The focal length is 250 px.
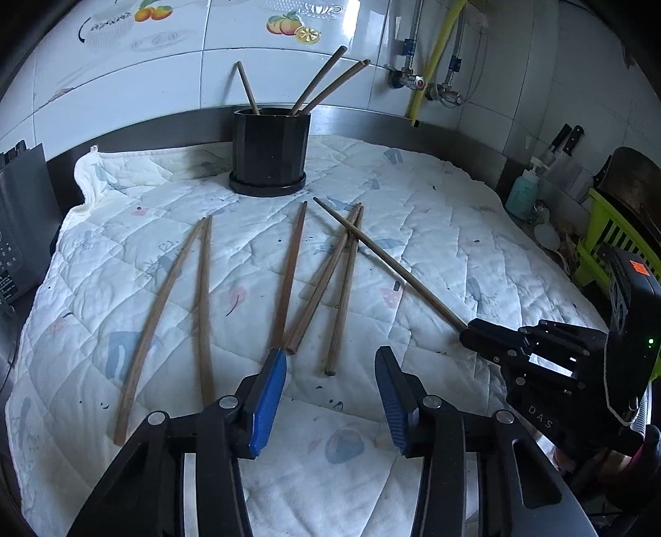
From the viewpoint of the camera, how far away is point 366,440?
0.413 feet

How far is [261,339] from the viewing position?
16.4cm

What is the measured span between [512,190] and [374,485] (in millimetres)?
664

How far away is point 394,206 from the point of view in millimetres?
345

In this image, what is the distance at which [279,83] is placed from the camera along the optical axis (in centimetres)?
32.8

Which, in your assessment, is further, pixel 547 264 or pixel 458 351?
pixel 547 264

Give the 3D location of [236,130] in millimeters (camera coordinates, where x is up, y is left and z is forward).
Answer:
(197, 119, 261)

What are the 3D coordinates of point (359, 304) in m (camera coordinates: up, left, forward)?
(-0.014, -0.022, 0.200)

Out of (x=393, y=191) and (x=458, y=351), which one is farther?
(x=393, y=191)

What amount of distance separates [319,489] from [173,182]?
1.377 feet

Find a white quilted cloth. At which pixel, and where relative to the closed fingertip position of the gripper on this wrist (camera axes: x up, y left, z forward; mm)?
[434, 248], offset (79, -121, 147)

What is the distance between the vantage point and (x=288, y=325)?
0.576 feet

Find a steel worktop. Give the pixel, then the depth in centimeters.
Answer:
(372, 120), 43.1 centimeters

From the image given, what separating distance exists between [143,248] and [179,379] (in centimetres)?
15.9

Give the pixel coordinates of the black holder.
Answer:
(269, 153)

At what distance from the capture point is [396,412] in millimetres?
79

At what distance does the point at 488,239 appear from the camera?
12.88 inches

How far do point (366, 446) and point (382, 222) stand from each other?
0.252 metres

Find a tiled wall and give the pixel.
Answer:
(165, 70)

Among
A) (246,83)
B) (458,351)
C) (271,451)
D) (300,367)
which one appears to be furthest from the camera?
(246,83)

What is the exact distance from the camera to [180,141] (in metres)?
0.298
